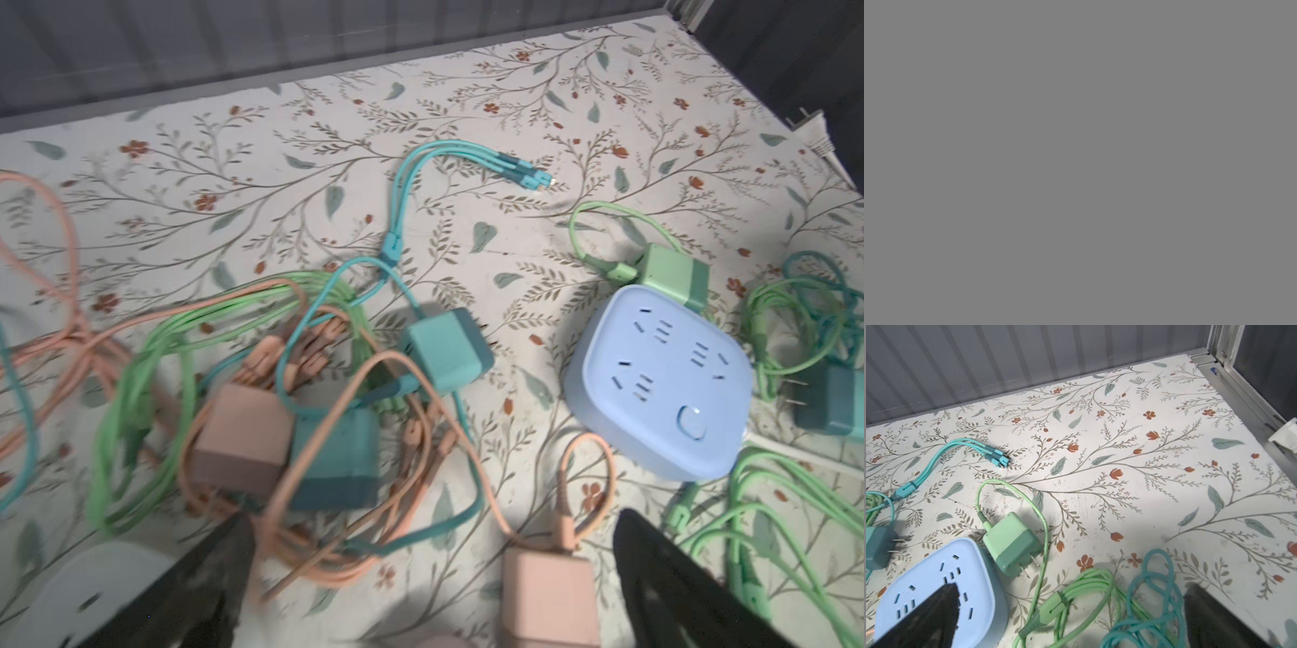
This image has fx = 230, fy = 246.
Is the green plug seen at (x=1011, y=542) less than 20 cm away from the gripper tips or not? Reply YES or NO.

YES

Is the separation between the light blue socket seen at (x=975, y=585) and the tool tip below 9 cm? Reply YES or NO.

NO

